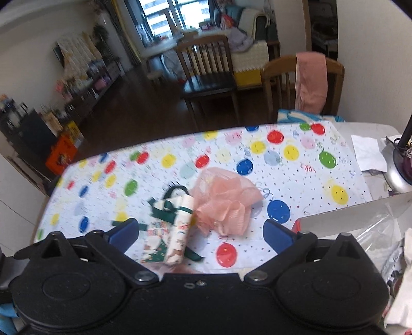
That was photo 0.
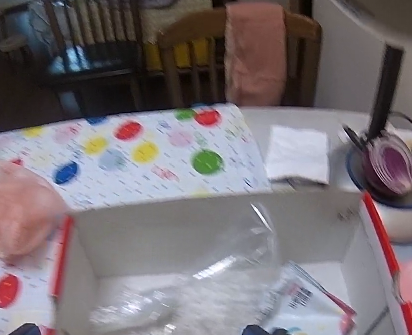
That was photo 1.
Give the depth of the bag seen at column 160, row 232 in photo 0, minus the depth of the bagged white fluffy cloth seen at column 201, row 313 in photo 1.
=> 68 millimetres
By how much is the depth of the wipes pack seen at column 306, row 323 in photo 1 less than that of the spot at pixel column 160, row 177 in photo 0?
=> 222 millimetres
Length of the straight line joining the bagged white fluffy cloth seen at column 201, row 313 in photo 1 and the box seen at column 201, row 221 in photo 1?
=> 84 millimetres
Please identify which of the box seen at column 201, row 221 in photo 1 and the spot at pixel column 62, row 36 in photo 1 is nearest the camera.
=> the box seen at column 201, row 221 in photo 1
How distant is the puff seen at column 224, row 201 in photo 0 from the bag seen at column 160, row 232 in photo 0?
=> 152 millimetres
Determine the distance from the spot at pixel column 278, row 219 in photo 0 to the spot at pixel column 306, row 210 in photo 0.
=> 62 millimetres
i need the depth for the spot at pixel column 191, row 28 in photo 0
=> 3387 millimetres
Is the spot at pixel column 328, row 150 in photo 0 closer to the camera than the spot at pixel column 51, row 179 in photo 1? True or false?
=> true
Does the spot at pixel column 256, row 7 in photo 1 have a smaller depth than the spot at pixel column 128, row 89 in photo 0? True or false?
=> true
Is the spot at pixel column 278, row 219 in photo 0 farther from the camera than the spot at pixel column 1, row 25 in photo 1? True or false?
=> false
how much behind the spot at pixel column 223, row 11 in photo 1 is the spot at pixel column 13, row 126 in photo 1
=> 1065 millimetres
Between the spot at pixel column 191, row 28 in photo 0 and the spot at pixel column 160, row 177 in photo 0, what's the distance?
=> 4398 millimetres
